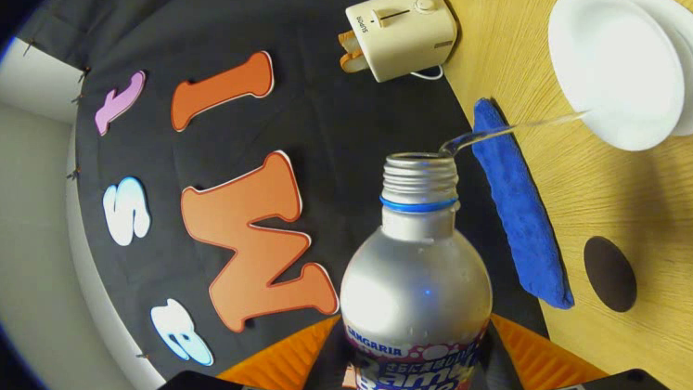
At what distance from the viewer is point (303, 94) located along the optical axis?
62.2 centimetres

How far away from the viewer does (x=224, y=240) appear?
0.591m

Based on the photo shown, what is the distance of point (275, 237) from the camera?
1.848 feet

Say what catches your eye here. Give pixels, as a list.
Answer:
- water bottle (416, 305)

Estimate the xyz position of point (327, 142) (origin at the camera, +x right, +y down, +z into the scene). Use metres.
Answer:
(-0.041, -0.118, 0.586)

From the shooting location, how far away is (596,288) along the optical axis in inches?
8.54

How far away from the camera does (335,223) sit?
1.797ft

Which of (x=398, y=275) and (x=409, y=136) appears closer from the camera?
(x=398, y=275)

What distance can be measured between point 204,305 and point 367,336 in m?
0.640

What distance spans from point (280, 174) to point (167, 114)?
455 mm

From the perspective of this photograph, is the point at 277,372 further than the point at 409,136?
No

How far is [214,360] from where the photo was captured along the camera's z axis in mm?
569

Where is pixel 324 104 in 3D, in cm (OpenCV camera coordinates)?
(-5.4, -21.7, 60.8)

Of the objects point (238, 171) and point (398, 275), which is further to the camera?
point (238, 171)

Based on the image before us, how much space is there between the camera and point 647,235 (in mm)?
129

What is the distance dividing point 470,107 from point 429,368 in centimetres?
50.4

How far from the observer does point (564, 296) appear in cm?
29.4

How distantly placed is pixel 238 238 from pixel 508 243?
20.55 inches
